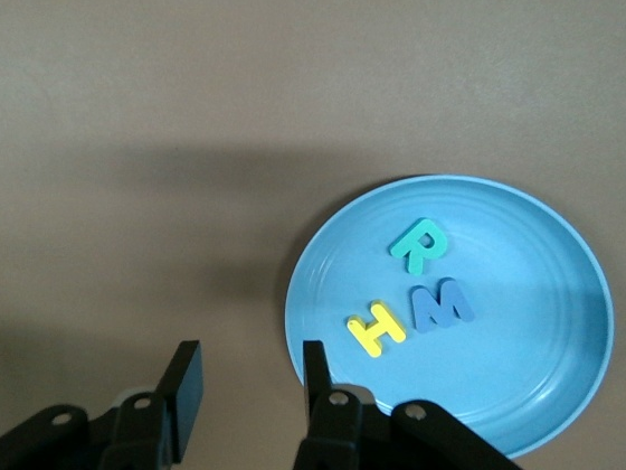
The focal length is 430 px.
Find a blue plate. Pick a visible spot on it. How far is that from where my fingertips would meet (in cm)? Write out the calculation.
Where the fingertips would meet: at (251, 360), depth ≈ 16.4 cm
Blue plate: at (517, 369), depth ≈ 28.4 cm
Forward = object depth - fingertip depth = 28.4 - 16.4 = 12.0 cm
Right of the fingertips ≈ 16.8 cm
Down from the fingertips ≈ 5.1 cm
Straight-line distance = √(forward² + right² + down²) = √(12.0² + 16.8² + 5.1²) = 21.3 cm
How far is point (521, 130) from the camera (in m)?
0.266
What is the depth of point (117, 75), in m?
0.309
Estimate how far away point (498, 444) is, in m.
0.282
